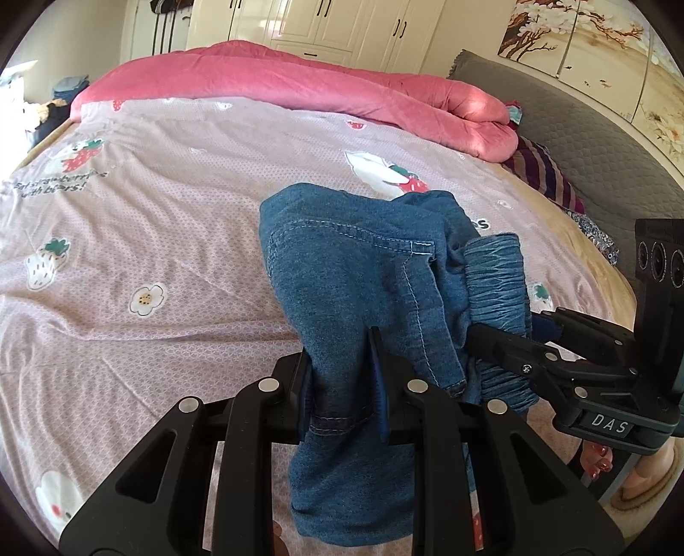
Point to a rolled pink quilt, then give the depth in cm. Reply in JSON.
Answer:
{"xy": [299, 84], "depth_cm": 50.1}

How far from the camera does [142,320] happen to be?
0.506ft

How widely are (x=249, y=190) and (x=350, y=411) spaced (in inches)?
10.37

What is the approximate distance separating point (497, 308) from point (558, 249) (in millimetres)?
467

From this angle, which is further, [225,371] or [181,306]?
[181,306]

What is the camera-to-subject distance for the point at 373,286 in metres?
0.128

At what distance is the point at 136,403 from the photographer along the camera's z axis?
4.48 inches

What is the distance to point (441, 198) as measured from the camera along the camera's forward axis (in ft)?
0.674

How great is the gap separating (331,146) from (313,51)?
2346mm

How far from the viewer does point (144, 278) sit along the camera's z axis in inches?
6.97

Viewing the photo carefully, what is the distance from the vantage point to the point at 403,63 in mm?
2057

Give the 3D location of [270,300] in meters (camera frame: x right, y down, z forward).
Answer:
(-0.056, 0.021, 0.202)

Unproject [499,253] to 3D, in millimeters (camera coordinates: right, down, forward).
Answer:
(90, -11, 131)

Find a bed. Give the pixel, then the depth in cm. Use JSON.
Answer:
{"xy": [150, 205], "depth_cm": 22.5}

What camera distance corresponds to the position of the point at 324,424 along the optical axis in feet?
0.312

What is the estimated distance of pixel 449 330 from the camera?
128 mm

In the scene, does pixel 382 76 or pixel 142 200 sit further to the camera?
pixel 382 76

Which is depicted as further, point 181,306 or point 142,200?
point 142,200

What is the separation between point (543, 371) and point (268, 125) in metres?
0.510
